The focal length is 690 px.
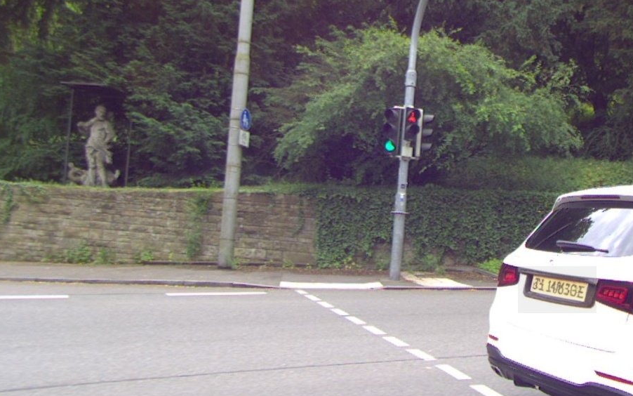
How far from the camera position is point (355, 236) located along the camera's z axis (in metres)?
15.1

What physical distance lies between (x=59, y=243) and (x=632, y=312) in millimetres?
14097

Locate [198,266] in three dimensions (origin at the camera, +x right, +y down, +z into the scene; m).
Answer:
(-2.17, 1.23, 13.12)

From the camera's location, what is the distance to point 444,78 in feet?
48.0

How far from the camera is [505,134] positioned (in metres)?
14.3

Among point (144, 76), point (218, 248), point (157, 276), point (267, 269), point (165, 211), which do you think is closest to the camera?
point (157, 276)

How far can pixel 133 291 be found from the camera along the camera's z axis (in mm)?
10054

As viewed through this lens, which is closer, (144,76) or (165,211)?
(165,211)

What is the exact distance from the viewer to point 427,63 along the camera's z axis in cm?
1490

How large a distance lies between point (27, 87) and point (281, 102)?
8.85 meters

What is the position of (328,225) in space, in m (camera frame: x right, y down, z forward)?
(0.29, 0.58, 15.03)

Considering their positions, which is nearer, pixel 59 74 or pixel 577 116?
pixel 59 74

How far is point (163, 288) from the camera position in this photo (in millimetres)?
10463

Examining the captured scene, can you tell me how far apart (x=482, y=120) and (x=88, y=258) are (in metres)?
8.76

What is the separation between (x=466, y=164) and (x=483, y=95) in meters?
6.34

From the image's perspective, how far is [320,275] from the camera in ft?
41.6

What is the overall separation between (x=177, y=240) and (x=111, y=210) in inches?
62.7

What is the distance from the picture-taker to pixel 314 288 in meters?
10.8

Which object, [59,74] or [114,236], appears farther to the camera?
[59,74]

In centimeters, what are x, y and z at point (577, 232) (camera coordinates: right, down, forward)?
(134, 17, 342)

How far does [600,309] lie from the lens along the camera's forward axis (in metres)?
3.23

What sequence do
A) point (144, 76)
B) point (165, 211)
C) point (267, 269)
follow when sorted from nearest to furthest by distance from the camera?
point (267, 269), point (165, 211), point (144, 76)

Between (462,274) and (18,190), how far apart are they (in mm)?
14039
